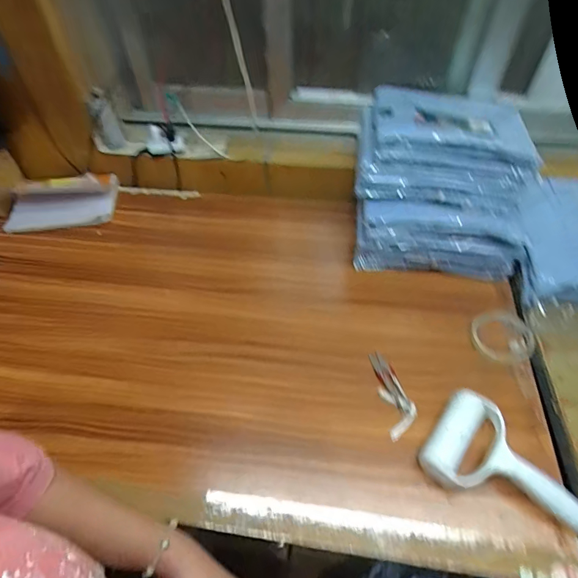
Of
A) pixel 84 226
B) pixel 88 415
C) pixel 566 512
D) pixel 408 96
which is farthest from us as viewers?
pixel 84 226

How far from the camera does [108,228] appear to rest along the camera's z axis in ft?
2.649

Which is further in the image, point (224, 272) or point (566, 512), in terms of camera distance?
point (224, 272)

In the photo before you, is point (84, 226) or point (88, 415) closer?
point (88, 415)

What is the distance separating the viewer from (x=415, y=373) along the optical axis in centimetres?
59.1

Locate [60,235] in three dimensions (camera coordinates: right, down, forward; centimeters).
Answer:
(-45.1, -10.6, 78.9)

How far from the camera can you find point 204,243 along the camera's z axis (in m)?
0.768

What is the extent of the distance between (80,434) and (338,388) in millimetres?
360

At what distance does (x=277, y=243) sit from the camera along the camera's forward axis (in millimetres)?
777

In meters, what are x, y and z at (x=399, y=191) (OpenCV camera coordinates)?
(0.181, -0.159, 0.653)

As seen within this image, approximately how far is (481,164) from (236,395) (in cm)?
51.4

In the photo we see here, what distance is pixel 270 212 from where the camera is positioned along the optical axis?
0.823 meters

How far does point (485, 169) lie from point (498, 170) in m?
0.021

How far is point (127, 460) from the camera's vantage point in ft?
1.701

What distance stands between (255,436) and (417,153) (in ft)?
1.587

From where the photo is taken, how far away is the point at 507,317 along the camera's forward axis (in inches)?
24.54

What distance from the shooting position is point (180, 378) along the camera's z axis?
59.3 cm

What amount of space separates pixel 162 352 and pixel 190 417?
12.0 cm

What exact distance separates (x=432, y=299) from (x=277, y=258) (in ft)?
0.939

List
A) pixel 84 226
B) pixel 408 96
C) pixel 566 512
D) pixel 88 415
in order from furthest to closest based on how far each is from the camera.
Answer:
pixel 84 226 → pixel 408 96 → pixel 88 415 → pixel 566 512

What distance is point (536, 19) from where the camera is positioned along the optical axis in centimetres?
66.3

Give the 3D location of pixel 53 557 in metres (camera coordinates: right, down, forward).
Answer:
(-0.133, 0.152, 0.226)
